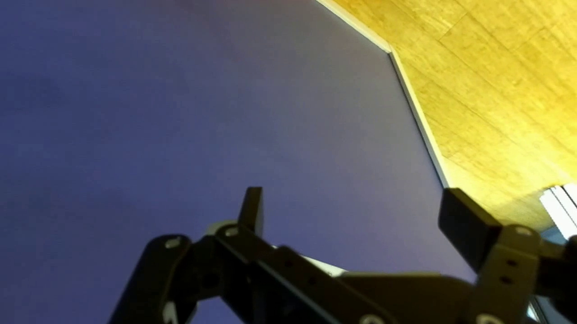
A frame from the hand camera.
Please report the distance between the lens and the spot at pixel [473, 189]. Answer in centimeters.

257.8 cm.

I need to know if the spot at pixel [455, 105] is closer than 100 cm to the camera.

No

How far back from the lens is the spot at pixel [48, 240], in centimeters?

Depth: 26.9 cm.

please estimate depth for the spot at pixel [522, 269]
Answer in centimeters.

It's about 8.9 cm away.

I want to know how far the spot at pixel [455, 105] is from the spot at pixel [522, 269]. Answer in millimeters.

2084 mm

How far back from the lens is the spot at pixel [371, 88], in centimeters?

Its depth is about 106.1 cm.

